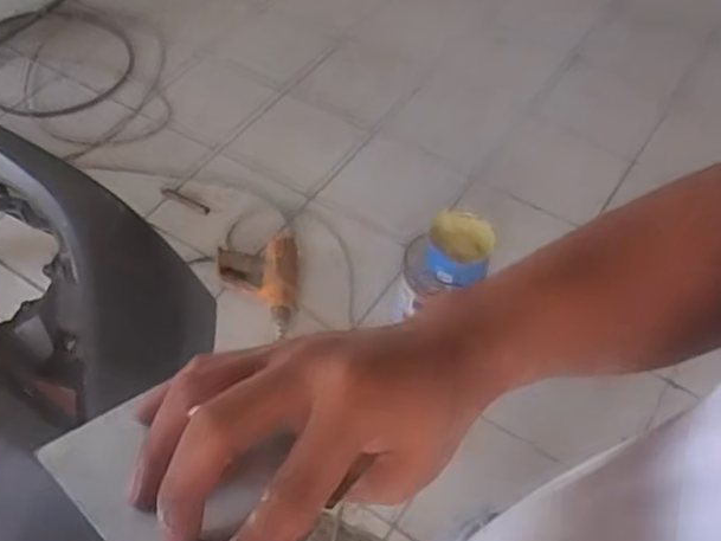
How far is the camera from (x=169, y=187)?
2089 mm

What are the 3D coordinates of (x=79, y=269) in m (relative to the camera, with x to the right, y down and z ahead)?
(-0.295, -0.001, 0.794)

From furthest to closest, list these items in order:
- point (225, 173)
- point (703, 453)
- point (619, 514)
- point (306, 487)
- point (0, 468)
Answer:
point (225, 173) > point (0, 468) > point (619, 514) > point (703, 453) > point (306, 487)

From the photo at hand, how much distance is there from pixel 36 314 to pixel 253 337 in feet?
3.50

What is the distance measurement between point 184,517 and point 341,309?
153.2 cm

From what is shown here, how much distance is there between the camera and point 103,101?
233.5cm

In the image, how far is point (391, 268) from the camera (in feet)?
6.38

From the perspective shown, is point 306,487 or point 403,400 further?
point 403,400

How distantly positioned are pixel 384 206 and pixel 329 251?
0.24 meters

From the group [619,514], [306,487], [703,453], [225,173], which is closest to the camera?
[306,487]

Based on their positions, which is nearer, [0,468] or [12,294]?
[0,468]

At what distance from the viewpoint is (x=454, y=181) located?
7.046 ft

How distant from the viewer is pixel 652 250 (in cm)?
40.9

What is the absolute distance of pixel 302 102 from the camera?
231.1cm

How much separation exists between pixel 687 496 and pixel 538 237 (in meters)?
1.97

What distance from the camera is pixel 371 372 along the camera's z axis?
302 millimetres

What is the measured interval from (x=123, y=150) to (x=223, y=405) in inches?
80.61

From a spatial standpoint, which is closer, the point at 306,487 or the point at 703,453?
the point at 306,487

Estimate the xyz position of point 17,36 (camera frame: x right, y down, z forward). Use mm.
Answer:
(-1157, -790, 2530)

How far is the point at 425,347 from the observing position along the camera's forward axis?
33.1 centimetres

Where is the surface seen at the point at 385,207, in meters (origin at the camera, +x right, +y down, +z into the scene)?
(0.057, -0.163, 2.065)

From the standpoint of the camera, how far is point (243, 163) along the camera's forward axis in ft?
6.80

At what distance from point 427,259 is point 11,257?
102.8cm
